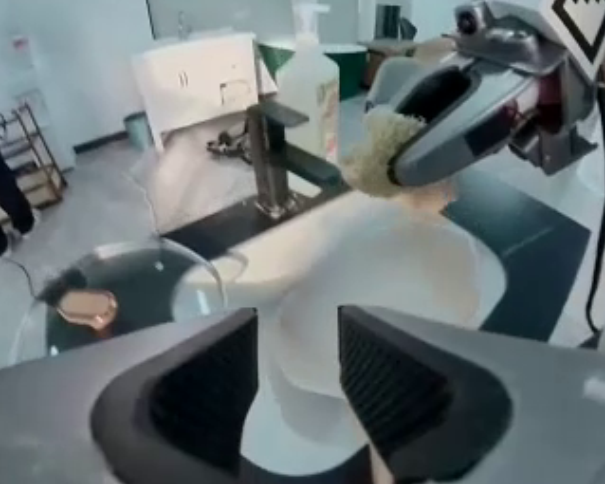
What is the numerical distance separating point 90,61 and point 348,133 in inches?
89.94

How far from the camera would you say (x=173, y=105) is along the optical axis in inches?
77.35

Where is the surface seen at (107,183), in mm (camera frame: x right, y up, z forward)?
(-1447, 369, 1832)

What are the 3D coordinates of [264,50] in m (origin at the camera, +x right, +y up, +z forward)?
(-0.332, 1.683, 2.139)

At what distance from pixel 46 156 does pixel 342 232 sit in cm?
234.4

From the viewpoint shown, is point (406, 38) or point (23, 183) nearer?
point (23, 183)

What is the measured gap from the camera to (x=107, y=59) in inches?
69.63

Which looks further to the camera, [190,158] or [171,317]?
[190,158]

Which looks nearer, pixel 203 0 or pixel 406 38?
pixel 203 0

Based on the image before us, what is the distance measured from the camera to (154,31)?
185.1cm

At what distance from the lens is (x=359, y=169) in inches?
7.35

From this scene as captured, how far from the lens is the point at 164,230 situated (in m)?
1.541

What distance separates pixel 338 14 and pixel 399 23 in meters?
0.936

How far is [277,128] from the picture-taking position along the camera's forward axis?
1.240ft

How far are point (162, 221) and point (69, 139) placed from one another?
155.1 cm

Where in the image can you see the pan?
[404,279]

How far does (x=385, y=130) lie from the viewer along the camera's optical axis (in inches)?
6.88

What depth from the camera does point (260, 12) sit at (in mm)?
2198
